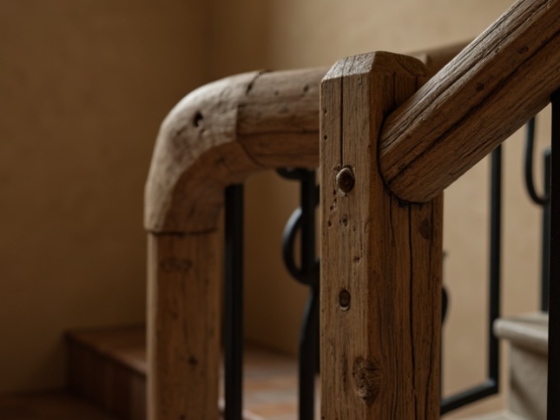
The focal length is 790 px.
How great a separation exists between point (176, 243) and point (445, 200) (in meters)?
1.86

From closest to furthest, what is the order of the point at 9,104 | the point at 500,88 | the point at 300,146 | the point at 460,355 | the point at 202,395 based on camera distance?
the point at 500,88 < the point at 300,146 < the point at 202,395 < the point at 460,355 < the point at 9,104

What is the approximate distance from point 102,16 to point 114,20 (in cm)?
7

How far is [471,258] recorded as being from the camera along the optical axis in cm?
303

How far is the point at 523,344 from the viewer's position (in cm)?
163

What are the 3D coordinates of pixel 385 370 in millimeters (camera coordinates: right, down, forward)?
(119, 182, 919)

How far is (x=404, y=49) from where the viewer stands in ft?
10.5

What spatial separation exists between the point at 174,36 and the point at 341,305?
3.53m

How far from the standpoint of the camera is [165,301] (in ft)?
4.86

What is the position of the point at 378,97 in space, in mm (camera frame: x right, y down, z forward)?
(114, -129, 908)

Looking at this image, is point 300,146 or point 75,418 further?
point 75,418

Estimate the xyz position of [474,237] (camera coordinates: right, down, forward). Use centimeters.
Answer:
(73, 10, 301)

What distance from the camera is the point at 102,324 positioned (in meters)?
4.13

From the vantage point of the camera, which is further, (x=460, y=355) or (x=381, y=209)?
(x=460, y=355)

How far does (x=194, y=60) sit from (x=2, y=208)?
1.32 meters

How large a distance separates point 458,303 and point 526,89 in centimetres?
243

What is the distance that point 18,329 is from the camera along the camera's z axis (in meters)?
3.86

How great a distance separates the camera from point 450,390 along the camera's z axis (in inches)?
123

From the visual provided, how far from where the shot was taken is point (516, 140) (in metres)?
2.84

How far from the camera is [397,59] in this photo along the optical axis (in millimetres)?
933

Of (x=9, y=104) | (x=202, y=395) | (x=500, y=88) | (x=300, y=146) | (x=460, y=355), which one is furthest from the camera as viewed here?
(x=9, y=104)

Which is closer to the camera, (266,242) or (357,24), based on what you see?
(357,24)

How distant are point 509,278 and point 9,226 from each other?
231 cm
